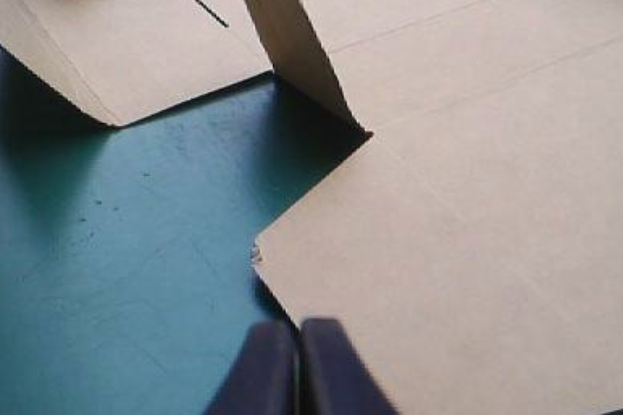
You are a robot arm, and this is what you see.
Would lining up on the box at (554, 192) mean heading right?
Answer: yes
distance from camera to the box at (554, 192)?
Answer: Around 40.1 cm.
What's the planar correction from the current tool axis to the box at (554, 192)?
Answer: Right by 13.4 cm and down by 8.1 cm.
